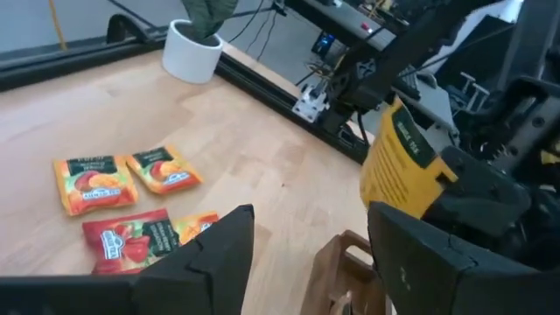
Operator: Suppose the red sachet at (131, 240) is slid to the right in the camera's view while the gripper stays still. Relative to the gripper, is the red sachet at (131, 240) moving toward it or away from it?
Robot: Toward it.
Operator: If the photo is revealed on screen with a downward wipe, which of the orange-yellow sachet at (94, 178) or the red sachet at (131, 240) shows up first?
Robot: The orange-yellow sachet.
